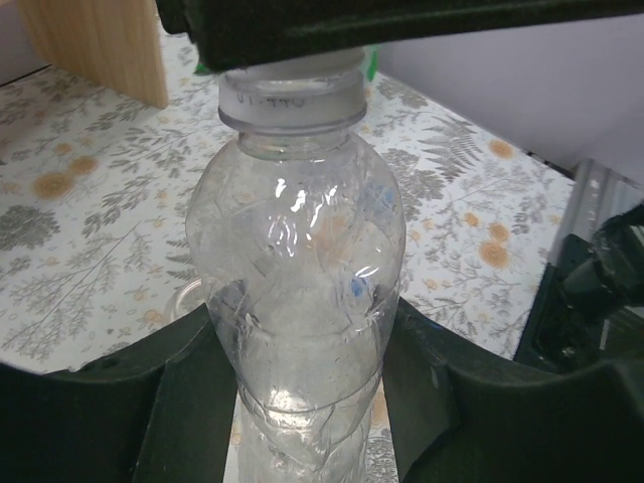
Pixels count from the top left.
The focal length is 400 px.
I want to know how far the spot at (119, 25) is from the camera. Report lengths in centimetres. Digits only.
45.4

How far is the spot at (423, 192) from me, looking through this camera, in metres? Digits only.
0.537

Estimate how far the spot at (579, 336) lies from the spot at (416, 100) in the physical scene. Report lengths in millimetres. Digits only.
425

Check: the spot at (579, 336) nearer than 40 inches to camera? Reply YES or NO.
YES

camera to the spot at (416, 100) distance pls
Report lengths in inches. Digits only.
25.8

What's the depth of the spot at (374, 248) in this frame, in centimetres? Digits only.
8.8

